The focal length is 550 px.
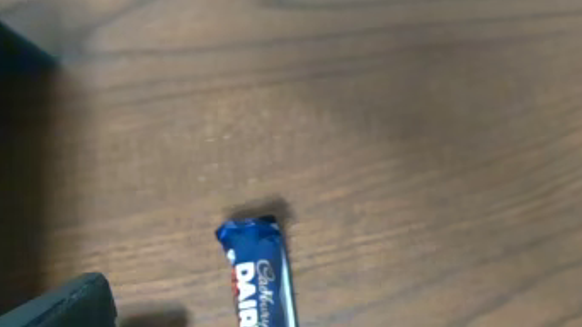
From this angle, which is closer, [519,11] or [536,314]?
[536,314]

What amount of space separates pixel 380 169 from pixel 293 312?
3.68 inches

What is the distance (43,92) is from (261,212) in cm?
16.2

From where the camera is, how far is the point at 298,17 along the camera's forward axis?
36.3 centimetres

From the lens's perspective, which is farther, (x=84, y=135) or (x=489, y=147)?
(x=84, y=135)

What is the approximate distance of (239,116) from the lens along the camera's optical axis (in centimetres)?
34.9

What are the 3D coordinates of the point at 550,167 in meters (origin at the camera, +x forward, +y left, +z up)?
(0.312, -0.155, -0.003)

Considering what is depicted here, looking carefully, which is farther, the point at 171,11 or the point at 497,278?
the point at 171,11

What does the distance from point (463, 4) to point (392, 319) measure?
205mm

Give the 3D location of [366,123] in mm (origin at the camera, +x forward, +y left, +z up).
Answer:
(336, -47, 25)

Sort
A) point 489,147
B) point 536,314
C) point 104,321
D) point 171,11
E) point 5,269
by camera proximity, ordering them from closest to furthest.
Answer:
point 104,321
point 536,314
point 489,147
point 5,269
point 171,11

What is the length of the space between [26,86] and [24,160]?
0.165 feet

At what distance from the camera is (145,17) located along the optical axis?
0.379 meters

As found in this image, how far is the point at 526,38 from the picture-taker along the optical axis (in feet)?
1.104

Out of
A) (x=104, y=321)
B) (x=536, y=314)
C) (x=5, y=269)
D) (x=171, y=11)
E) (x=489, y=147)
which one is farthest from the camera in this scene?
(x=171, y=11)

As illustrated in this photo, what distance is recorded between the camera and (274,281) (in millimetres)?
298

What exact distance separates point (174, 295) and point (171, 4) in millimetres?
188

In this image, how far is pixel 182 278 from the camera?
326 millimetres

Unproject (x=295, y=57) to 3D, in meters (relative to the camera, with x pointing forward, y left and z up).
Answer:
(0.356, -0.004, 0.069)

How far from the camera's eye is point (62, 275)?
337 millimetres

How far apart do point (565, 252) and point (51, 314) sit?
0.930 feet

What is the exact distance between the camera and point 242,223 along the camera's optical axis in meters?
0.311

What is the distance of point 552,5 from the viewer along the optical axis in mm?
341
